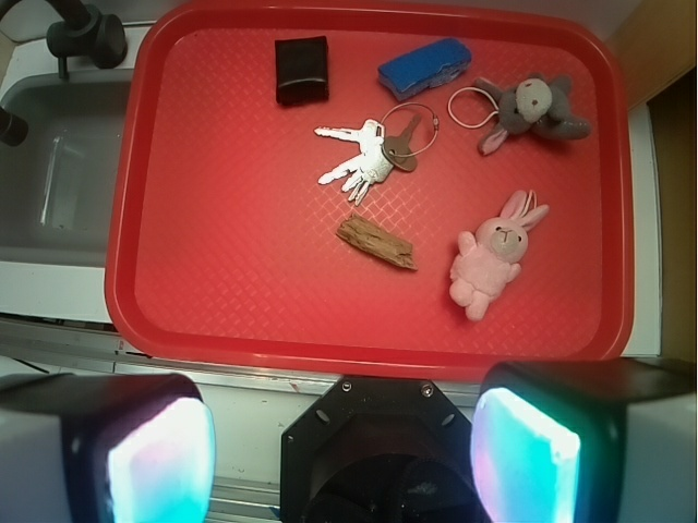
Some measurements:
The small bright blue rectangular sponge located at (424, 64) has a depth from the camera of 277mm.
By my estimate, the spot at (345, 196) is 285mm from the camera.
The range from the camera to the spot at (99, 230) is 296mm.
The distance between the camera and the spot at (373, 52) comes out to 298mm.
